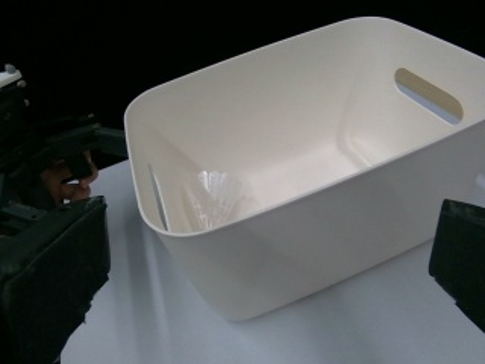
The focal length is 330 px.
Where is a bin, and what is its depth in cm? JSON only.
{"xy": [340, 228], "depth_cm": 21.7}
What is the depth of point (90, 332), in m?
0.309
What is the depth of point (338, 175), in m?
0.378
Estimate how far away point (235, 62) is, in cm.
31.6
